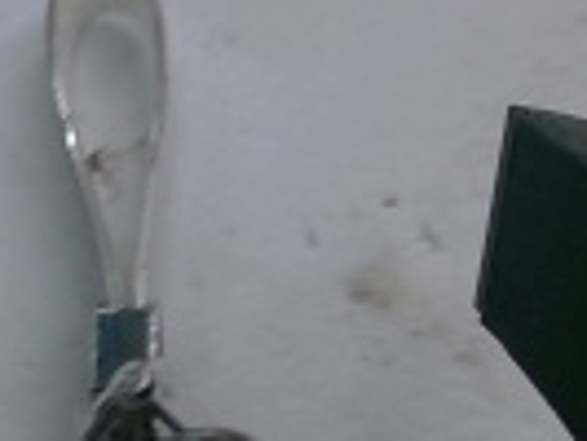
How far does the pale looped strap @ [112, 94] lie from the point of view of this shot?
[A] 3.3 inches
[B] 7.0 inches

B

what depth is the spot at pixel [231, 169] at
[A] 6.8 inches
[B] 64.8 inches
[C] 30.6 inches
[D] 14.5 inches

A

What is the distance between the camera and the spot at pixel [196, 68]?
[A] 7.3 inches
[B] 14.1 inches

A

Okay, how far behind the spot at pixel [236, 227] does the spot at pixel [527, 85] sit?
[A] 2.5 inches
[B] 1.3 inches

B

